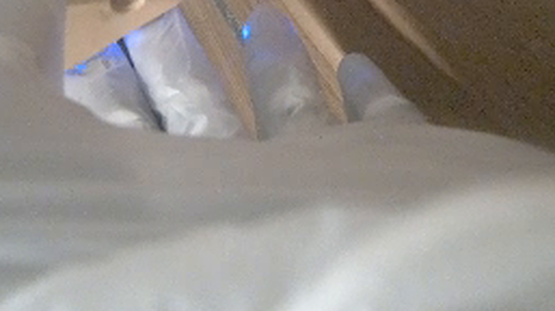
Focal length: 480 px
**Say the depth of point (499,85). Report lengths in centimeters. Round it. Digits only.**
16

**Measure how far point (286,11) and point (499,85) are from each other. Report lengths in centimeters. Round it. Digits only.**
15

**Can you see whether point (489,29) or point (286,11) is farther from the camera?**
point (286,11)

**camera to point (389,44) distance pls
Report lengths in centimeters. Round it. Digits only.**
20

**Q: distance between point (525,124) and point (389,44) (centimeters)? Round it. Digits only.**
6

**how far away is point (525,124) from the camera in this shot
Report lengths in centimeters. Round it. Digits only.**
15

**how about point (495,100), is it farther than 10 cm from the camera**
Yep.

**What is the direct line distance between point (495,100) and point (489,29) (centimeters)? Round it. Digits only.**
2

